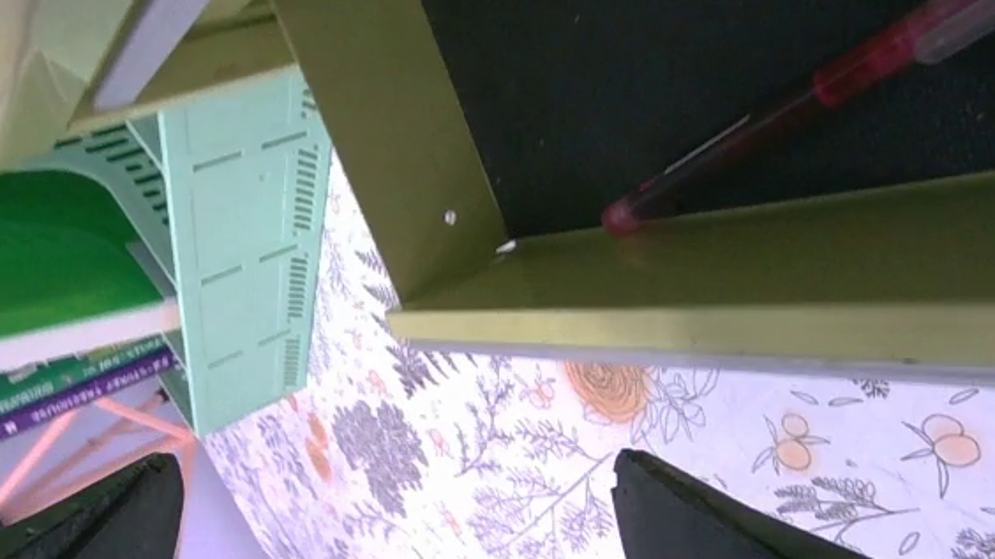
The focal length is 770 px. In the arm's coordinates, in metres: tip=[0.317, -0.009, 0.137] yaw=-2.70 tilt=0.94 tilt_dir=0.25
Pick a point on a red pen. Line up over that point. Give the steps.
Red pen: at (957, 22)
Spot straight below the gripper: (617, 336)
Error right in the picture: about 0.027 m
Error up in the picture: about 0.069 m
Picture right, in the arm's axes = (cos(yaw), sin(yaw)) = (cos(-2.70), sin(-2.70)) = (-0.904, -0.427)
Picture up, in the arm's axes = (-sin(yaw), cos(yaw)) = (0.427, -0.904)
Move = error right * picture right + error up * picture up = 0.027 * (-0.904, -0.427) + 0.069 * (0.427, -0.904) = (0.005, -0.074) m
Target = tip + move = (0.317, -0.009) + (0.005, -0.074) = (0.322, -0.083) m
Length of the move = sqrt(0.005^2 + (-0.074)^2) = 0.074 m
Lined up before moving (within 0.02 m)? 0.074 >= 0.02, so no
